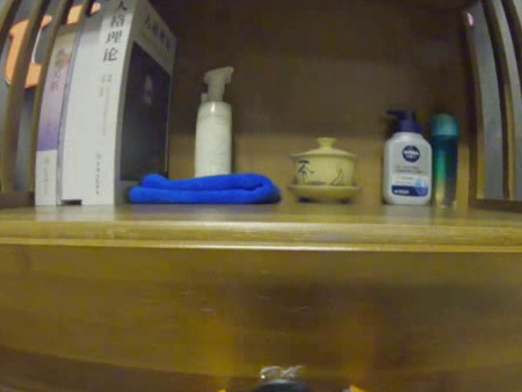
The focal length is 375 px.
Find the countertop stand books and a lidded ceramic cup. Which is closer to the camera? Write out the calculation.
Countertop stand books: pixel (106, 103), depth ≈ 33.4 cm
Lidded ceramic cup: pixel (325, 169), depth ≈ 45.6 cm
Depths: 33.4 < 45.6
Closer to the camera: countertop stand books
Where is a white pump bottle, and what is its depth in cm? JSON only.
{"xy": [406, 160], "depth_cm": 47.1}
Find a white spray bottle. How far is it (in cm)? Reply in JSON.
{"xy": [214, 125], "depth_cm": 46.5}
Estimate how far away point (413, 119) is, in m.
0.469
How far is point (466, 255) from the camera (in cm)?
14.7
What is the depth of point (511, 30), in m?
0.316
